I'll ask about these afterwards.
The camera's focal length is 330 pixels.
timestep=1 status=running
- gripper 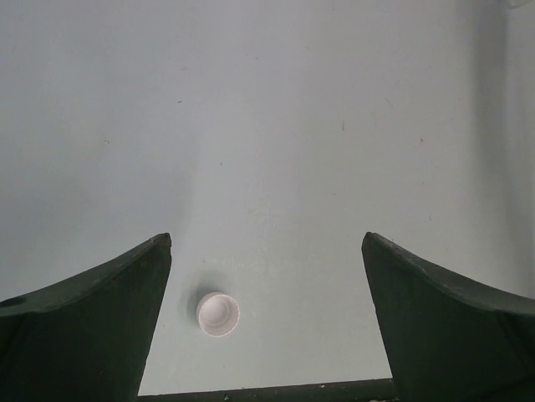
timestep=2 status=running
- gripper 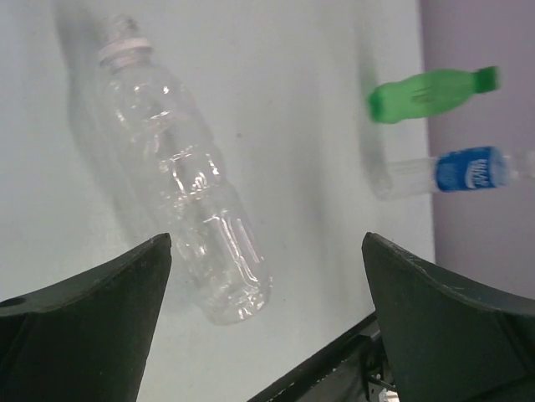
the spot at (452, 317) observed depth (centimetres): 8
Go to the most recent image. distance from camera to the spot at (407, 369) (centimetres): 10
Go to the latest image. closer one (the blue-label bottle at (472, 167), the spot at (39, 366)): spot at (39, 366)
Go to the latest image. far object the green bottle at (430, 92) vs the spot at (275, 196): green bottle at (430, 92)
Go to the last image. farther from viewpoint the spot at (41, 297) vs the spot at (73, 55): spot at (73, 55)
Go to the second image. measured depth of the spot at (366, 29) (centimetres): 50
